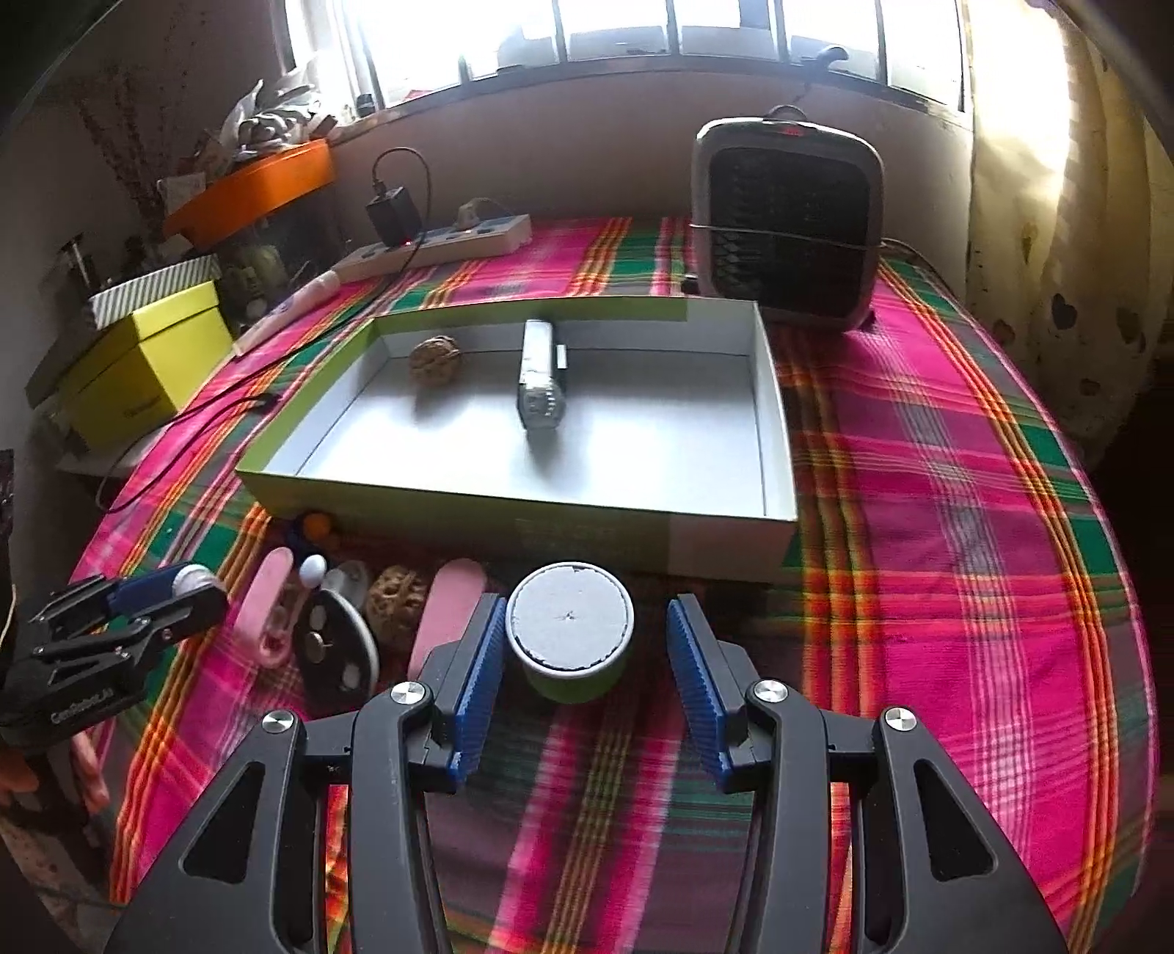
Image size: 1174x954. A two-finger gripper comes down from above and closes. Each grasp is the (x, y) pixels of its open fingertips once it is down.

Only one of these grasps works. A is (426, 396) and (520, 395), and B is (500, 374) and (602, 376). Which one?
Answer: B

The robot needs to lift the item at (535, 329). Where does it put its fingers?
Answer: [[509, 388], [588, 380]]

